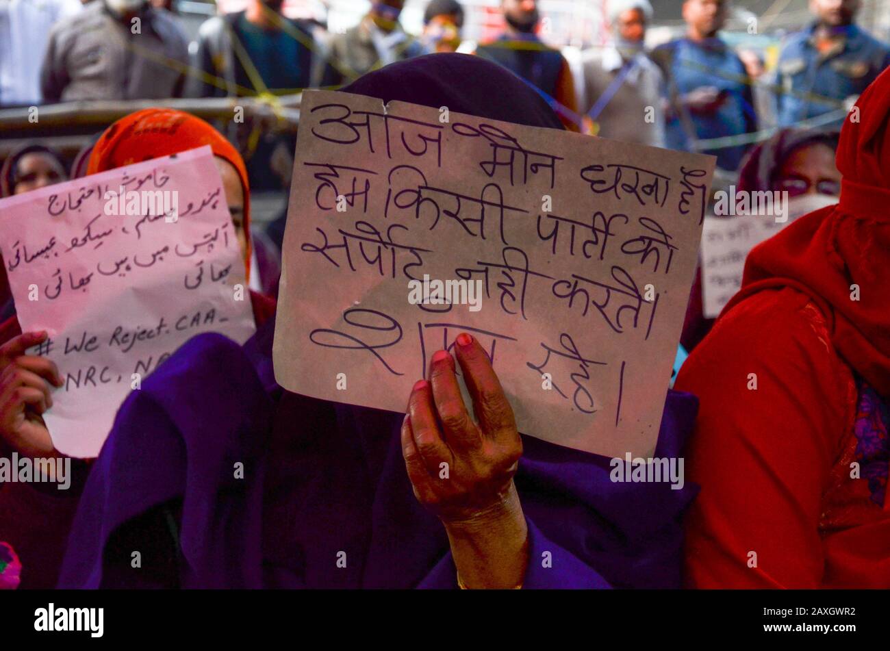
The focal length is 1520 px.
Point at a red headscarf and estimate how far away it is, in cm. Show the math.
Pixel: (165, 142)
Edge pixels: (107, 128), (246, 174)
Size in pixels = sqrt((246 - 107)**2 + (174 - 128)**2) = 146 px
True size ~ 17.8 cm
Depth = focal length * true size / size in pixels = 1520 * 17.8 / 146 = 185.3 cm
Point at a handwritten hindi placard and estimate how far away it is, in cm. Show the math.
Pixel: (506, 237)
Edge pixels: (288, 222), (684, 304)
Size in pixels = sqrt((684 - 288)**2 + (304 - 222)**2) = 404 px
True size ~ 33.4 cm
Depth = focal length * true size / size in pixels = 1520 * 33.4 / 404 = 125.7 cm
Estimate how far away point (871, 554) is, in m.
1.310
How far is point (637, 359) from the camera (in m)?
1.259
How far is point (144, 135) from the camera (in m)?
1.835
